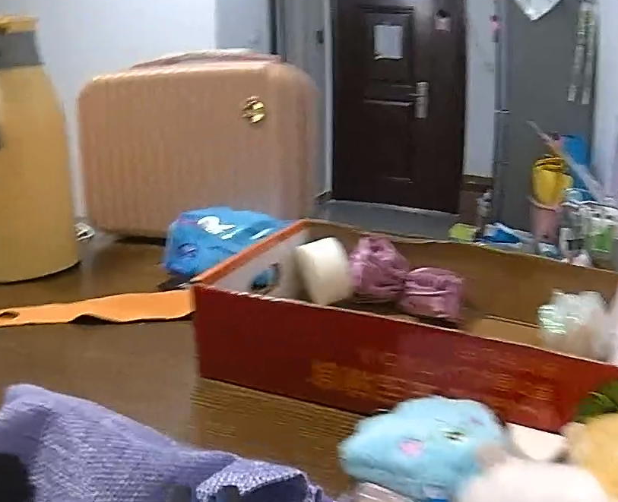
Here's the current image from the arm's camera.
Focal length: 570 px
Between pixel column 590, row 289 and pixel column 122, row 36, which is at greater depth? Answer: Pixel column 122, row 36
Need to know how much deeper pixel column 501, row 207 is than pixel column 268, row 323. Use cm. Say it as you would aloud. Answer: Two hundred seventy-three centimetres
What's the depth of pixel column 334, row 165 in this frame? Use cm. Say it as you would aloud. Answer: Five hundred three centimetres
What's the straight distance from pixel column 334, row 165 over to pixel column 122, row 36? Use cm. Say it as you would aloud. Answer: Two hundred fifty centimetres
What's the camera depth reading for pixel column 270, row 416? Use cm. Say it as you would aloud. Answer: Thirty-four centimetres
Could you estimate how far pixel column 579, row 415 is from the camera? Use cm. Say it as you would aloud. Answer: Thirty centimetres
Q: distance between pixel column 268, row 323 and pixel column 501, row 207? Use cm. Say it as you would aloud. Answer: Two hundred ninety-seven centimetres
